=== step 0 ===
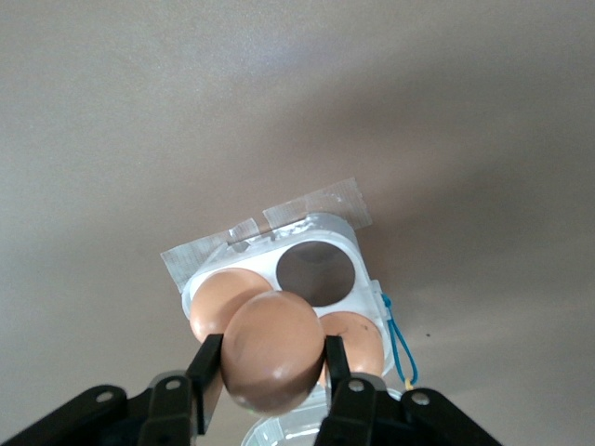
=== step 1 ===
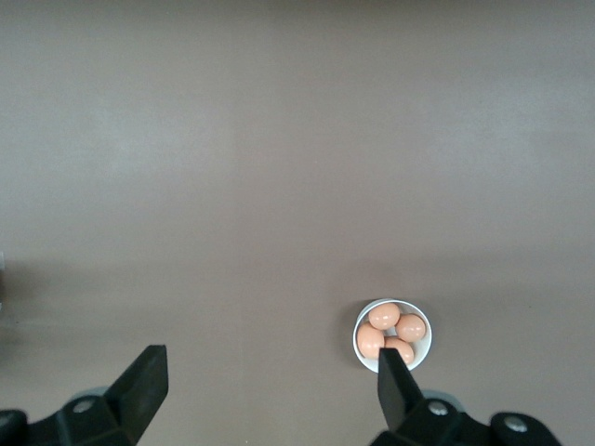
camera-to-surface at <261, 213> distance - 0.56m.
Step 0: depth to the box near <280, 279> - 0.20m.
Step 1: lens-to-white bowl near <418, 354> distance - 0.54m.
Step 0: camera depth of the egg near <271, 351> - 0.14m.
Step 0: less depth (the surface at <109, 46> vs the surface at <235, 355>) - The surface at <235, 355>.
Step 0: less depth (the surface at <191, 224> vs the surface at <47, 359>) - The surface at <191, 224>.
